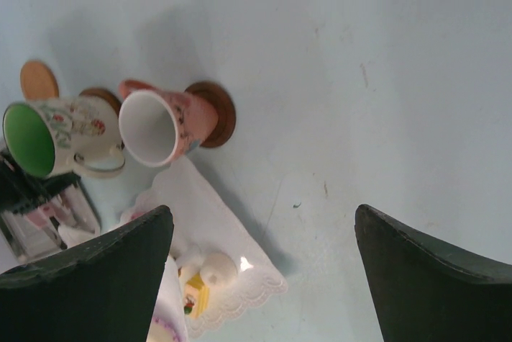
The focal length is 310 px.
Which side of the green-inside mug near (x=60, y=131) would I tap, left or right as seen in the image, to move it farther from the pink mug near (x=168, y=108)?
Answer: right
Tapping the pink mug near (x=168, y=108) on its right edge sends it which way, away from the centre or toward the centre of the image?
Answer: away from the centre
